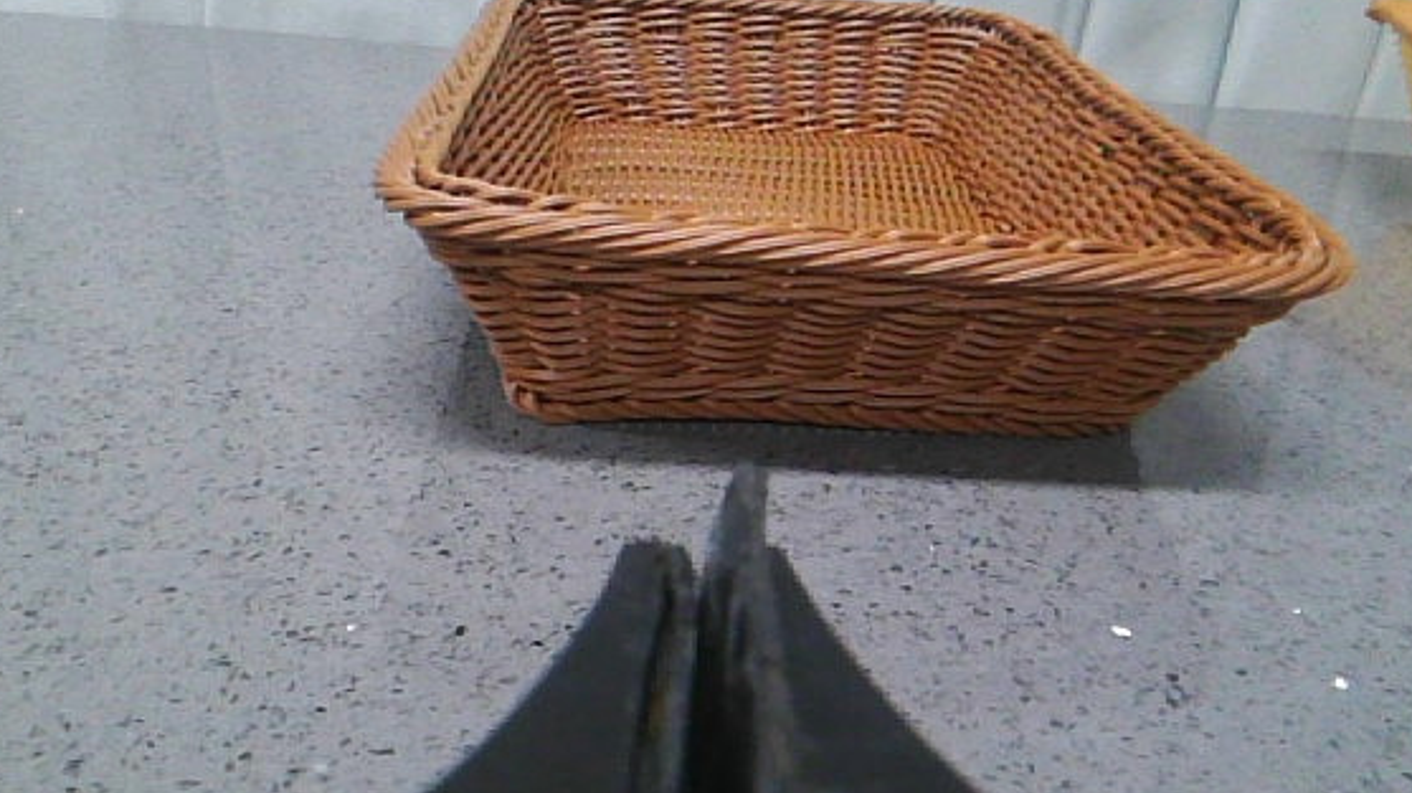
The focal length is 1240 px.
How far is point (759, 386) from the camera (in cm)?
31.7
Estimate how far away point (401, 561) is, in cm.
26.6
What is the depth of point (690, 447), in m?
0.321
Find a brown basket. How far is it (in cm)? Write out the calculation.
Pixel: (840, 285)
Opposite edges: (380, 198), (1325, 223)
Size in the image = sqrt((1325 - 380)^2 + (223 - 198)^2) = 945 px
Real size: about 23.6 cm
Distance from the camera = focal length * real size / size in the image = 1240 * 23.6 / 945 = 31.0 cm
